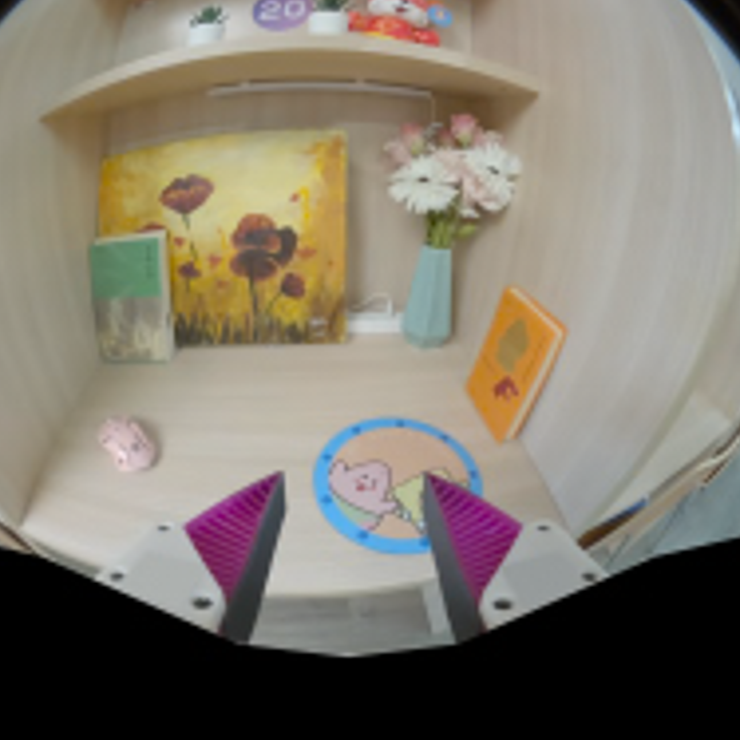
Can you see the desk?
yep
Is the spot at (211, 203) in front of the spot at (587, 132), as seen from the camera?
nope
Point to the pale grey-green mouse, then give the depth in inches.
I'd need a view that shows the pale grey-green mouse, and this one doesn't.
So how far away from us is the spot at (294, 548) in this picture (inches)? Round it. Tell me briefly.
13 inches from the camera.
